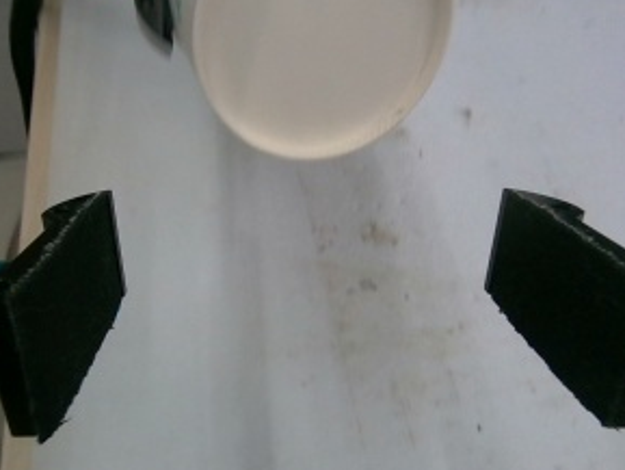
Input: From the camera's viewpoint, is the spot at column 68, row 464 closer in than the spot at column 440, row 421? (yes/no)
Output: yes
Input: Say the depth of the spot at column 11, row 118.
Output: roughly 972 millimetres
Input: So how far is the spot at column 68, row 464 from the spot at column 440, row 421?
Output: roughly 166 millimetres
Input: Q: distance between the spot at column 87, row 280 and the spot at column 137, row 410?
Output: roughly 142 millimetres
Input: What is the distance between the spot at column 249, row 369 and the spot at column 11, row 118, measured point to point?
Output: roughly 1033 millimetres
Input: I'd like the distance from the camera to the spot at column 87, row 280.
Output: roughly 83 millimetres
Input: The spot at column 249, row 369 and the spot at column 331, row 170: which is further from the camera?
Output: the spot at column 331, row 170
